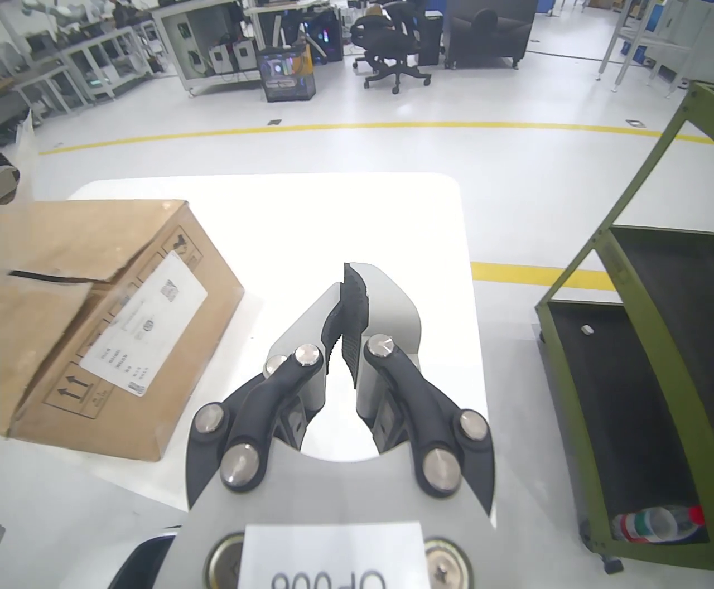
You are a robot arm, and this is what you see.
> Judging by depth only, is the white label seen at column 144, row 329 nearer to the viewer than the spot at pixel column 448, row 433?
No
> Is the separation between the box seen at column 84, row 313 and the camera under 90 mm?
No
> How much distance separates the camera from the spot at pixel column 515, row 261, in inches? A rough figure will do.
Around 44 in
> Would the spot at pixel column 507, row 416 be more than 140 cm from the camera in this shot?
No
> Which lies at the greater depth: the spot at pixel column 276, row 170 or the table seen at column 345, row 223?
The spot at pixel column 276, row 170
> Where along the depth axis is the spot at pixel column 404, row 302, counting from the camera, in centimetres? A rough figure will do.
Around 10 cm
